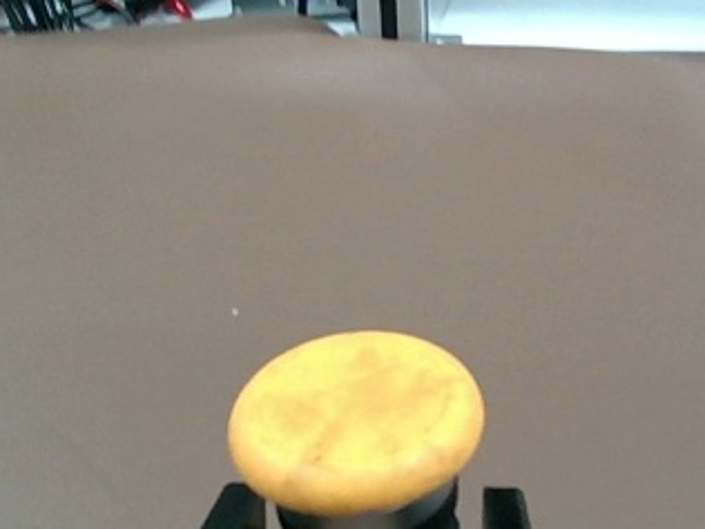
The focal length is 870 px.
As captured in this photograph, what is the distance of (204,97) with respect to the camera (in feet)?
1.691

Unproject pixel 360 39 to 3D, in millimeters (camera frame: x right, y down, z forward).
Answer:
(6, -153, 584)

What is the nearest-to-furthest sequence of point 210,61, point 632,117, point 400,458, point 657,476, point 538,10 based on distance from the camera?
point 400,458
point 657,476
point 632,117
point 210,61
point 538,10

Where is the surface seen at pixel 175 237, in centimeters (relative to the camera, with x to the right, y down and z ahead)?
(-7.7, -1.2, 38.7)

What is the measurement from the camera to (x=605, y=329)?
0.313 metres

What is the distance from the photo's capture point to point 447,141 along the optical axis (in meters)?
0.448

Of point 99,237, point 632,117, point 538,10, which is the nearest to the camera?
point 99,237

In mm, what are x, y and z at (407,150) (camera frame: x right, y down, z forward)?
(29, -59, 443)

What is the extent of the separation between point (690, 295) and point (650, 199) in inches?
2.93

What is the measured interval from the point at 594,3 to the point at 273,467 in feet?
1.969

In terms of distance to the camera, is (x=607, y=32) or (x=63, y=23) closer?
(x=607, y=32)

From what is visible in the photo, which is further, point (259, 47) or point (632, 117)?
point (259, 47)

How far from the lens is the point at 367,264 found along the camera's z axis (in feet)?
1.180

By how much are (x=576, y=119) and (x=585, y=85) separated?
4.8cm

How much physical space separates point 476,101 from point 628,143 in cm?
9.4

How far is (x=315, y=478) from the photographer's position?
11.5 centimetres

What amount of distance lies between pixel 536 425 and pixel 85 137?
1.026 feet

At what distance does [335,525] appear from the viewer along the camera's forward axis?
0.122 metres

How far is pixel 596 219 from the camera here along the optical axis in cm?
37.5

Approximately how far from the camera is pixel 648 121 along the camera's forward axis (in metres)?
0.454

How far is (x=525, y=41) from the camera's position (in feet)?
1.895

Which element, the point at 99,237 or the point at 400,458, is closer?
the point at 400,458

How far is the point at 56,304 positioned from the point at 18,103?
0.727 ft
